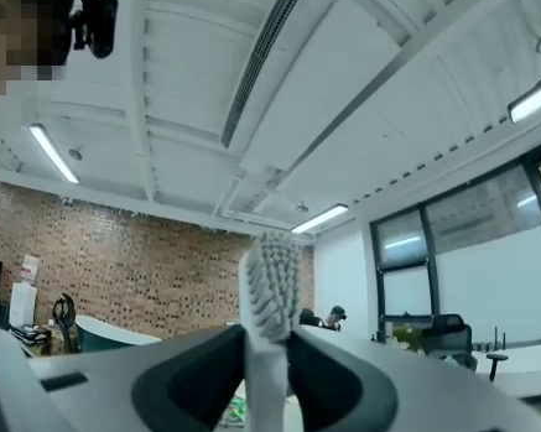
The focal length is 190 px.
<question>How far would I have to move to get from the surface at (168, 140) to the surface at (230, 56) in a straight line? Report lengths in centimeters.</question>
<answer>Approximately 129.9 centimeters</answer>
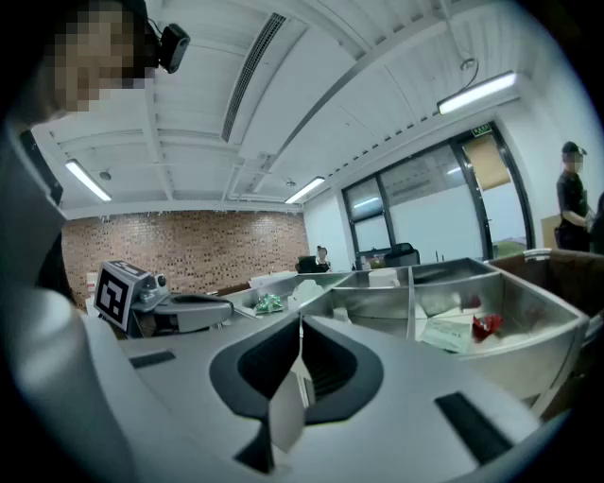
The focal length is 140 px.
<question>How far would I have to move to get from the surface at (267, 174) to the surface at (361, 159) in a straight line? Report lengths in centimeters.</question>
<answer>Approximately 196.5 centimeters</answer>
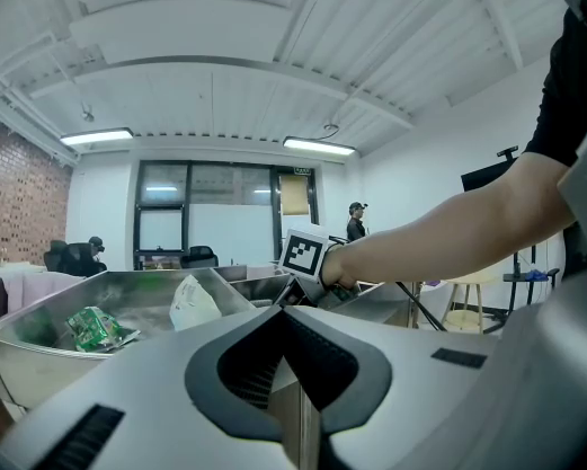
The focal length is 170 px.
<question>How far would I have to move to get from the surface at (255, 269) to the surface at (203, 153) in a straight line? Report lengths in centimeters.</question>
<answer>Approximately 310.2 centimeters</answer>
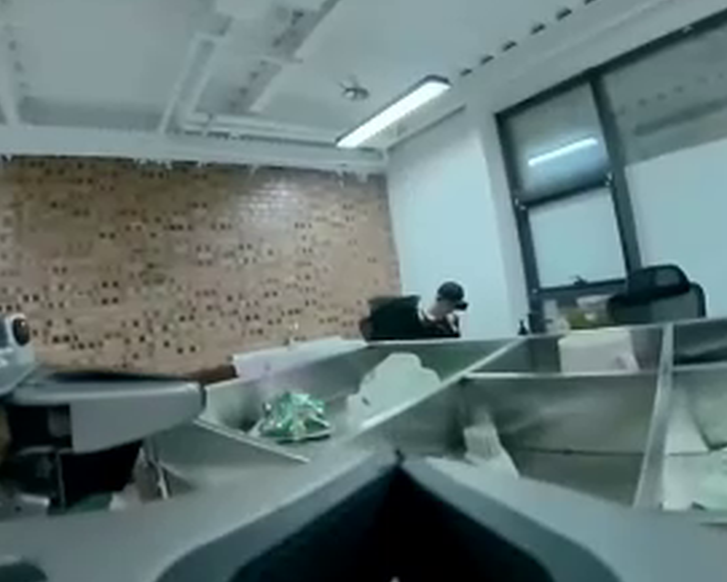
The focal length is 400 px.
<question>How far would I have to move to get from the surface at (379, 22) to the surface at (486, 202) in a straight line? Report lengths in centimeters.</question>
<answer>Approximately 168.3 centimeters</answer>
